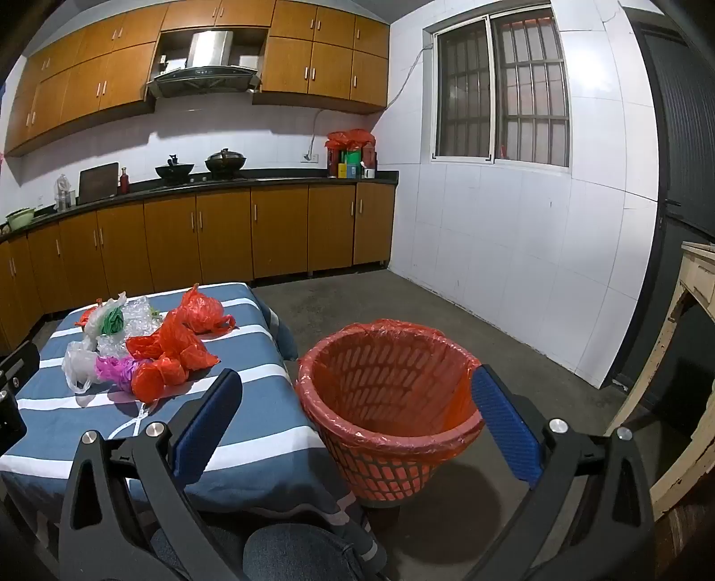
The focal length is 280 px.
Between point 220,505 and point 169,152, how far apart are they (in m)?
2.395

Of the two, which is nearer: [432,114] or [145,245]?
[145,245]

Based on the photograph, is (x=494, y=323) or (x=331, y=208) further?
(x=331, y=208)

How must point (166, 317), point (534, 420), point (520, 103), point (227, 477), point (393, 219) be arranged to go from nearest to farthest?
point (534, 420) → point (227, 477) → point (166, 317) → point (520, 103) → point (393, 219)

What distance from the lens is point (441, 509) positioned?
532 millimetres

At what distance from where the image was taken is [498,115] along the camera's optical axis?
52.21 inches

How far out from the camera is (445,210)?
1740 mm

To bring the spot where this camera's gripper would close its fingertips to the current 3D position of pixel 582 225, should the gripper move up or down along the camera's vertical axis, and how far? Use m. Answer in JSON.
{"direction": "up", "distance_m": 0.344}

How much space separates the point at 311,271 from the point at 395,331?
1660mm

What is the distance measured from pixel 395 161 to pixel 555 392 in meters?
2.011

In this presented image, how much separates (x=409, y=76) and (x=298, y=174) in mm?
1302

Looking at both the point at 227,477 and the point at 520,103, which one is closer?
the point at 227,477

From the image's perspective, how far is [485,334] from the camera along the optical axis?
56.53 inches

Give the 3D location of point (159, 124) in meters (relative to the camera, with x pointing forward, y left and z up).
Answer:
(1.480, 1.605, 1.345)

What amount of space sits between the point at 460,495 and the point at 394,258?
196.6 centimetres

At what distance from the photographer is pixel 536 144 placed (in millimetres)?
1232

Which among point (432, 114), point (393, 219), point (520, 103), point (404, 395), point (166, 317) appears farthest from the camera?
point (393, 219)

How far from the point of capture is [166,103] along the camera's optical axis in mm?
1432

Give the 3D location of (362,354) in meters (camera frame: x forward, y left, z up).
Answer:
(0.497, -0.010, -0.117)

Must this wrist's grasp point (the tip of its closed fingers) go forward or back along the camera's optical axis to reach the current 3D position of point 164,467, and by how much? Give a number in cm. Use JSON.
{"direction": "back", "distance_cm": 8.4}

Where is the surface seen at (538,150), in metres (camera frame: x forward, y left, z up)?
(1.233, -1.092, 0.842)

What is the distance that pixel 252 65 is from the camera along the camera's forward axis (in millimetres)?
1640

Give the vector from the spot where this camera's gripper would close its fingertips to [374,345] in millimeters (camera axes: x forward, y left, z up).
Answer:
(368, -30, -64)

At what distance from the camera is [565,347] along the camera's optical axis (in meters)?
1.088

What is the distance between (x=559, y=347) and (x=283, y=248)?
1851 mm

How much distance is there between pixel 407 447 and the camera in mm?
254

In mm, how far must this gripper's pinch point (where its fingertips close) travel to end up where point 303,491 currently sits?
219
